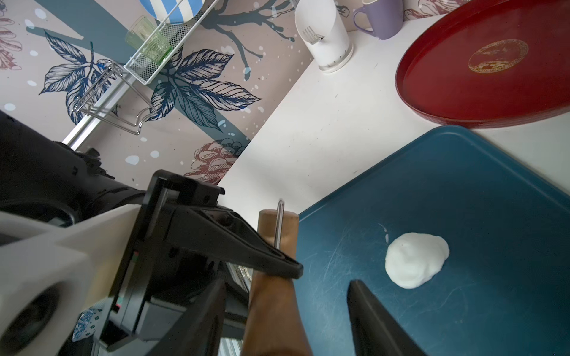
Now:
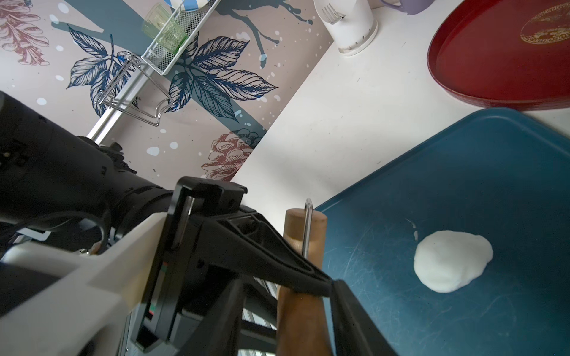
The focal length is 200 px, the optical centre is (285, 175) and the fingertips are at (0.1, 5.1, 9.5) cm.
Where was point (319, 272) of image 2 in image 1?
[289, 259]
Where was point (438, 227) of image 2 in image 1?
[405, 230]
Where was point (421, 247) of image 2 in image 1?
[391, 248]
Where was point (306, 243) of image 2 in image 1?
[278, 237]
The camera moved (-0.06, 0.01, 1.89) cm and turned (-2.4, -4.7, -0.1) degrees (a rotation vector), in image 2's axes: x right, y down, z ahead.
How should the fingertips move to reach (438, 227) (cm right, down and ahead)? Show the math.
Same point in image 1: (405, 230)
Lens distortion: small
Without the rotation = (405, 230) rotated by (2.4, 4.7, 0.1) degrees = (427, 224)
Shift in x = 427 - 438 = -11 px
Pixels from centre = 427 - 285 = 142 px
Depth = (focal length * move right - pixels from centre * move ahead) / shift = (200 * (-0.06) - 142 * 1.89) / (-11) = (-12 - 268.38) / (-11) = -280.38 / (-11) = 25.5 cm
Right of the camera ≈ 19.5 cm
Down from the camera ≈ 6.1 cm
Offset = (right, down, depth) - fingertips = (19.5, 6.1, 25.5) - (0.1, 5.1, 9.5) = (19.4, 1.0, 16.0) cm
Between the fingers? no
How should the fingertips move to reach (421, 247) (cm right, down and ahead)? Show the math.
Same point in image 1: (391, 248)
Lens distortion: small
Without the rotation = (391, 248) rotated by (2.4, 4.7, 0.1) degrees = (411, 242)
Shift in x = 411 - 421 = -10 px
Pixels from centre = 411 - 285 = 126 px
Depth = (focal length * move right - pixels from centre * move ahead) / shift = (200 * (-0.06) - 126 * 1.89) / (-10) = (-12 - 238.14) / (-10) = -250.14 / (-10) = 25.0 cm
Right of the camera ≈ 17.0 cm
Down from the camera ≈ 8.4 cm
Offset = (right, down, depth) - fingertips = (17.0, 8.4, 25.0) - (0.1, 5.1, 9.5) = (16.9, 3.3, 15.5) cm
Between the fingers? no
